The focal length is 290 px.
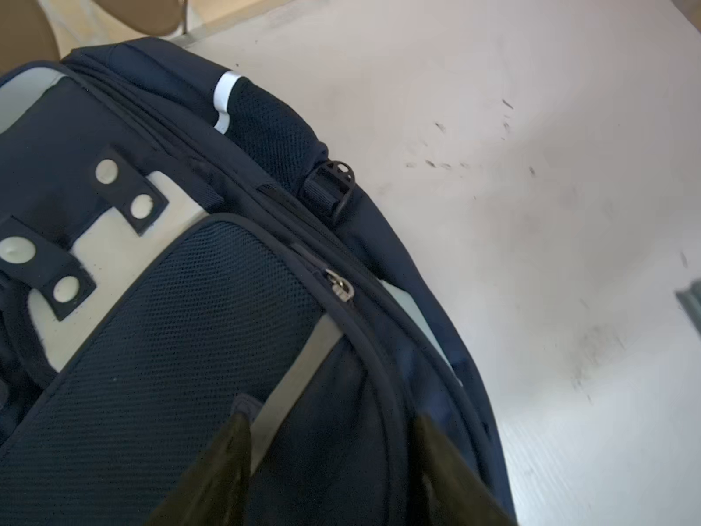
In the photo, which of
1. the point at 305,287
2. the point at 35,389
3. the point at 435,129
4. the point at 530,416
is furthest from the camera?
the point at 435,129

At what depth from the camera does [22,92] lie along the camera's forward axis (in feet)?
0.560

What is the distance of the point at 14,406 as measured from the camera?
0.425 ft

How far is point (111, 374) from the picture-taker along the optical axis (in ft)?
0.388

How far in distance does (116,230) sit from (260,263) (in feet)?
0.310

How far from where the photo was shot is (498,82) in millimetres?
294

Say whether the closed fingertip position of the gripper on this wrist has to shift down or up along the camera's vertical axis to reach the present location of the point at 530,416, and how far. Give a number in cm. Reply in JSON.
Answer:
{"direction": "down", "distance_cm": 5.9}

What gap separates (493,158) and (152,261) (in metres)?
0.279

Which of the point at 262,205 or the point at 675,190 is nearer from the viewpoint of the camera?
the point at 262,205

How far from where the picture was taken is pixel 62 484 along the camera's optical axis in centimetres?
11.0

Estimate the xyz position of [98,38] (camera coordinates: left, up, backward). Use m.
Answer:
(0.245, 0.204, -0.267)

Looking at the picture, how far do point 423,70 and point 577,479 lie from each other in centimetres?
34.4

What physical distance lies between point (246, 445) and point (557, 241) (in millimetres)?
281

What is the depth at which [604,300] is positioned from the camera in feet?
0.843

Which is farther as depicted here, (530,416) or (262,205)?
(530,416)

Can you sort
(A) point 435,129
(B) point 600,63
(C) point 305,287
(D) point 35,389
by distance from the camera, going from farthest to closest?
(B) point 600,63
(A) point 435,129
(D) point 35,389
(C) point 305,287

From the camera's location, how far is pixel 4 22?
0.228m

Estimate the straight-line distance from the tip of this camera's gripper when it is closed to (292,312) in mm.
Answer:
38

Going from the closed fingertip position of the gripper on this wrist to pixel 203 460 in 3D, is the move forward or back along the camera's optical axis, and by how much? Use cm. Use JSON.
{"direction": "back", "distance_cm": 2.5}

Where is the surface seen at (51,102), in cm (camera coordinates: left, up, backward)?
(18.4, 9.3, -16.8)

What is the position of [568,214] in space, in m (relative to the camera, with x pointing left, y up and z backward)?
(-0.190, 0.040, -0.270)

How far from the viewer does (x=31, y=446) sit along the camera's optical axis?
0.374ft

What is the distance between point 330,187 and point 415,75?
0.179 metres

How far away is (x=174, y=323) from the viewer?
0.119m

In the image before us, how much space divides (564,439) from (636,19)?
39.5 cm

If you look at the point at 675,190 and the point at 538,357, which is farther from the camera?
the point at 675,190

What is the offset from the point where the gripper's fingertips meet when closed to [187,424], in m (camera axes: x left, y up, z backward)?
(0.055, -0.007, -0.012)
